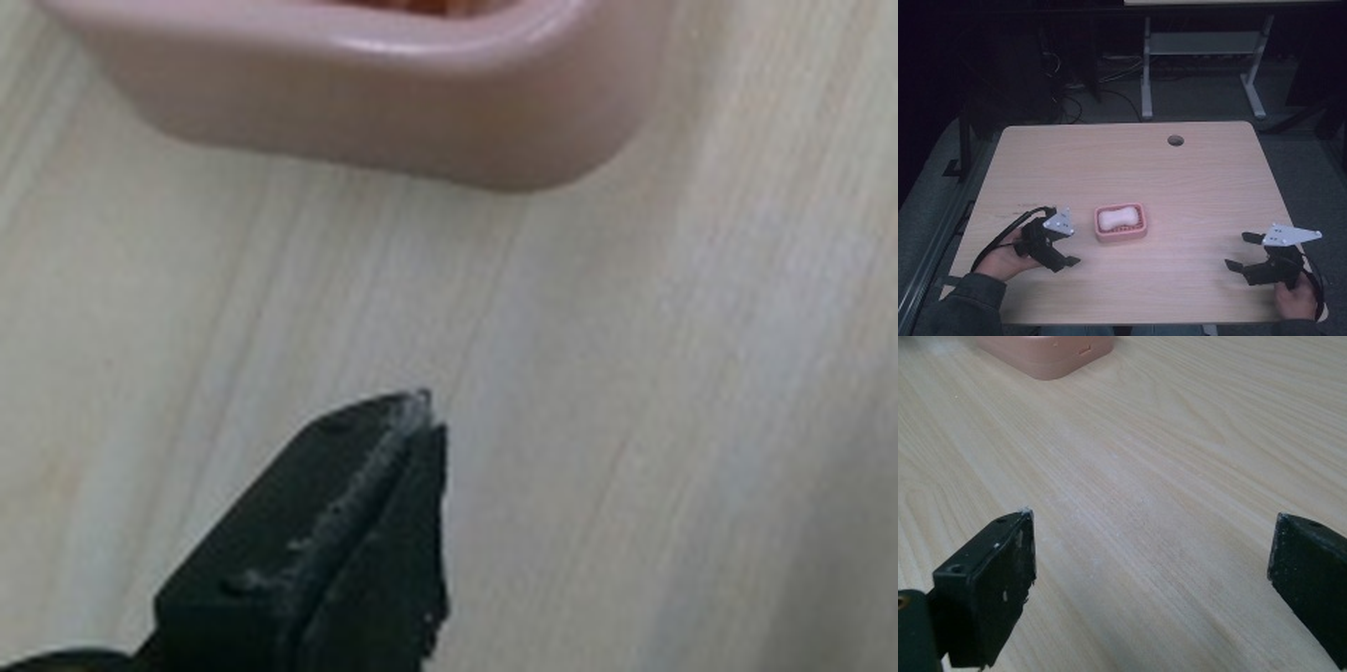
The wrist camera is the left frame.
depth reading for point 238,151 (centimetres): 18
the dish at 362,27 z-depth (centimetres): 14
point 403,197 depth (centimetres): 17
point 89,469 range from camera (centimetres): 17
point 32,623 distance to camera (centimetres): 17
